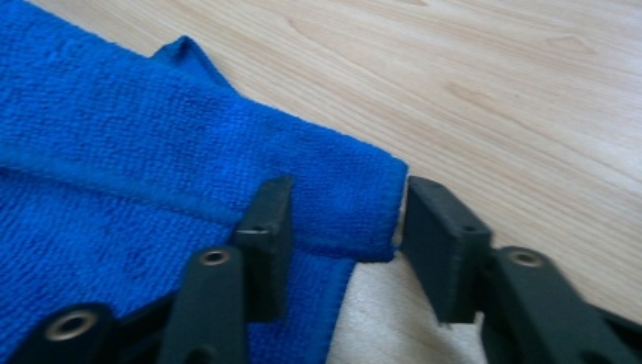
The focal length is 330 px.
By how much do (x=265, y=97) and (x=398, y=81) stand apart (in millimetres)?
61

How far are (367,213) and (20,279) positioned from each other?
9.5 cm

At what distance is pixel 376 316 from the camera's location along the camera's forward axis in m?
0.099

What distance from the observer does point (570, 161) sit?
125mm

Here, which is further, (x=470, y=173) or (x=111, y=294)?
(x=470, y=173)

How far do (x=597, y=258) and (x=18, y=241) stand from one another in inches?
6.84

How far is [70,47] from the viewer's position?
100 mm

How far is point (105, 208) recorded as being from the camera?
95 millimetres

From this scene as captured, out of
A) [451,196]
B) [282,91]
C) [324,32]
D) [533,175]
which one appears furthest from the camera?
[324,32]

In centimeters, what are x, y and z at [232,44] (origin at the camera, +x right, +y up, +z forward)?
(-4.5, 7.0, 16.9)

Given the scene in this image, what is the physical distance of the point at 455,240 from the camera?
0.067 meters

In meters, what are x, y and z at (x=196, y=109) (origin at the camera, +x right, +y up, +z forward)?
(-0.040, 0.023, 0.105)

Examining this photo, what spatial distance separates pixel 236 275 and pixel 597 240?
0.387 ft

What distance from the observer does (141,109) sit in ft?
0.326

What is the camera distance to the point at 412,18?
0.174 m

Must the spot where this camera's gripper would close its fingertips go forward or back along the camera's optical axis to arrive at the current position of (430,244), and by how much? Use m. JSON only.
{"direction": "back", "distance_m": 0.035}

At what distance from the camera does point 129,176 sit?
96 mm

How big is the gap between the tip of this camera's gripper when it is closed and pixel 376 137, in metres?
0.036

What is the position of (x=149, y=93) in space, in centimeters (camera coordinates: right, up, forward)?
(-5.3, 2.7, 10.1)

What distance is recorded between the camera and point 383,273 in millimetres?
105

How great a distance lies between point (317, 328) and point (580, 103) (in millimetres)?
144

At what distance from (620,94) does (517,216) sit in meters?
0.083

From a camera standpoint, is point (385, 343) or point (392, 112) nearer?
point (385, 343)

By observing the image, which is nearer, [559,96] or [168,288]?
[168,288]

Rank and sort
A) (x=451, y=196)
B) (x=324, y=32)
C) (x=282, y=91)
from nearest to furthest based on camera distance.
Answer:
(x=451, y=196)
(x=282, y=91)
(x=324, y=32)

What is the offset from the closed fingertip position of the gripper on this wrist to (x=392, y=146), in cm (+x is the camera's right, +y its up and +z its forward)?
(2.0, 2.1, 1.9)

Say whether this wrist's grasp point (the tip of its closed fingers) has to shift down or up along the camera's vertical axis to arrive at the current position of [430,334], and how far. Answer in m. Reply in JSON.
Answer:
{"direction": "down", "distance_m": 0.038}
